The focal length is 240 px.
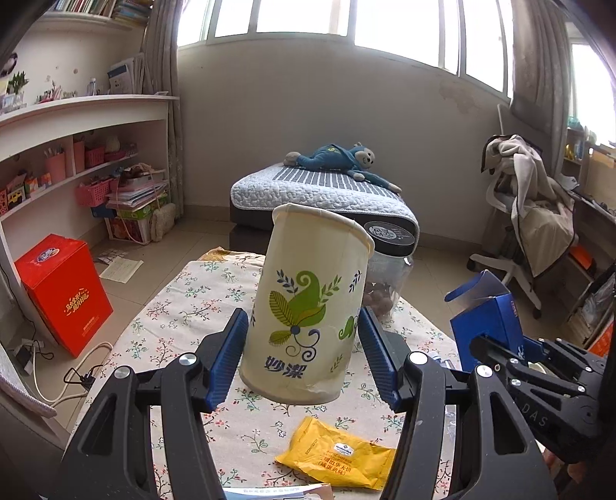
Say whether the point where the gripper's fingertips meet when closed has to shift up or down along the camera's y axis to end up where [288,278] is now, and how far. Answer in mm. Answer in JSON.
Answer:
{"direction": "up", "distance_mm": 26}

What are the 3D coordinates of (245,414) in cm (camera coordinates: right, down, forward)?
(-7.3, 20.4, 24.7)

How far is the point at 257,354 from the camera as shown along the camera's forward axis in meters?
0.09

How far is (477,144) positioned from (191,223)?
5.712ft

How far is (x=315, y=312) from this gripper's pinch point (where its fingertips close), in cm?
4.8

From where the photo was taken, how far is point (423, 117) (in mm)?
970

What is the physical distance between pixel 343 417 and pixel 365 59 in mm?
1353

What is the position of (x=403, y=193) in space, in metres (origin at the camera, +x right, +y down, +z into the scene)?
(0.548, -0.337, 1.192)

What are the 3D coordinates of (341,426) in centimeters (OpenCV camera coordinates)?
(4.8, 21.9, 24.3)

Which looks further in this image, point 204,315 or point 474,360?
point 204,315

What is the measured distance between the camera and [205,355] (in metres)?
0.08

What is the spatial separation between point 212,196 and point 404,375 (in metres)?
1.39

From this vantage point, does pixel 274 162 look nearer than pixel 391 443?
No

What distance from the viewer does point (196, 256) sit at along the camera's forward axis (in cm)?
101.2

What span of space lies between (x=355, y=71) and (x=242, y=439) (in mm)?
1357

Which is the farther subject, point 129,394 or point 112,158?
point 112,158

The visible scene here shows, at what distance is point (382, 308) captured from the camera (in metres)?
0.41

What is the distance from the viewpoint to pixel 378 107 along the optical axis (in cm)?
98.0

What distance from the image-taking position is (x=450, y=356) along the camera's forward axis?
13.39 inches

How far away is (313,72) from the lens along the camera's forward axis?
0.92 meters

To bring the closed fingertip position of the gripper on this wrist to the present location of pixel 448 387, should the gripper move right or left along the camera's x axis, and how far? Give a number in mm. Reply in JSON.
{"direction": "right", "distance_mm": 50}

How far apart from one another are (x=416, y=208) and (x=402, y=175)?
209mm

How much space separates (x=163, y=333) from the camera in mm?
334

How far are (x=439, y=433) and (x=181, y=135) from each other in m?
1.44

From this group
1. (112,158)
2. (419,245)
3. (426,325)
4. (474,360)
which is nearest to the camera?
(474,360)

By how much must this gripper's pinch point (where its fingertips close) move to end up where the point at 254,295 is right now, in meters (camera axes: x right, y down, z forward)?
(-0.093, 0.042, 0.312)

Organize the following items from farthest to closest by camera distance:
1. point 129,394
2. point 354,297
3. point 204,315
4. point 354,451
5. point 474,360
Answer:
point 204,315
point 354,451
point 474,360
point 354,297
point 129,394
